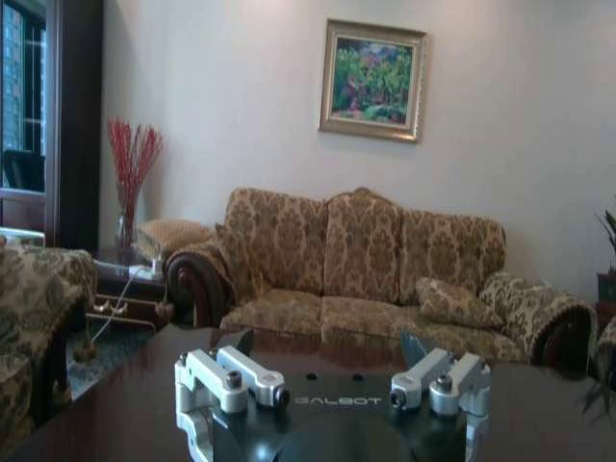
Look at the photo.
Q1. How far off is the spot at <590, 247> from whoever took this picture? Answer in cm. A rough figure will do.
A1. 250 centimeters

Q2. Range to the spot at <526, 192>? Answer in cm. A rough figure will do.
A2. 249 centimeters

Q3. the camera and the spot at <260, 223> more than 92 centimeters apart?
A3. yes

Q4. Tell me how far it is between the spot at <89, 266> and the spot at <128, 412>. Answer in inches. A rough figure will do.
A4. 31 inches

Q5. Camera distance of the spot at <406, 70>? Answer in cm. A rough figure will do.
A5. 246 centimeters

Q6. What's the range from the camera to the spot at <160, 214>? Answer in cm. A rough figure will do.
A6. 260 centimeters

